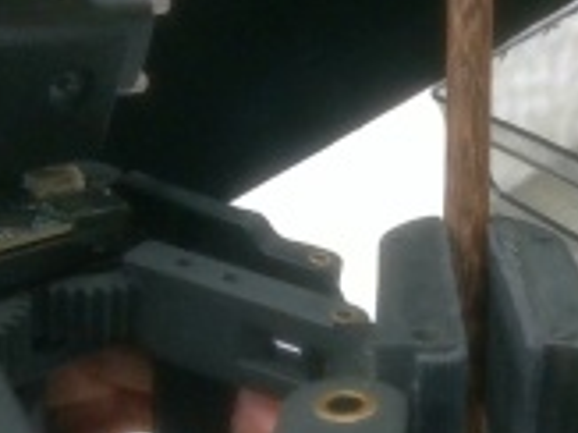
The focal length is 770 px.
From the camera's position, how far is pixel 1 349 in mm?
144

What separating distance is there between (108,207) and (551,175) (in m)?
0.194

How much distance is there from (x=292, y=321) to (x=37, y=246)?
0.049 meters

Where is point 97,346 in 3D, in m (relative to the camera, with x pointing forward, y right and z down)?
(0.159, -0.037, 0.026)

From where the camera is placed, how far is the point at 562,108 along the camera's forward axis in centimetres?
40.3

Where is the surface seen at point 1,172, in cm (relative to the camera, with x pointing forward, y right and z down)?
(16.2, -5.6, -0.9)

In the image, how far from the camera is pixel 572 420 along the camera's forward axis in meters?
0.067

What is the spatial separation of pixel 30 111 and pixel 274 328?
0.211 feet

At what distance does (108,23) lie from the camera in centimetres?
16.4

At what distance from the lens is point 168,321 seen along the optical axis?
154 millimetres

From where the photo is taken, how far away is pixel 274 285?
0.495 feet

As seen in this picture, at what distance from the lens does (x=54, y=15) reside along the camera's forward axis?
6.19 inches

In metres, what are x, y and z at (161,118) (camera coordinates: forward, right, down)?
(0.856, -0.133, -0.104)

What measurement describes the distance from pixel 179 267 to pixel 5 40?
5.1 cm

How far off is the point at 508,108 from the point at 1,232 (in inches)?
11.65

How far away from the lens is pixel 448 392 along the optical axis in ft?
0.217

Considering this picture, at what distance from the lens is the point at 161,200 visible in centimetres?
17.4
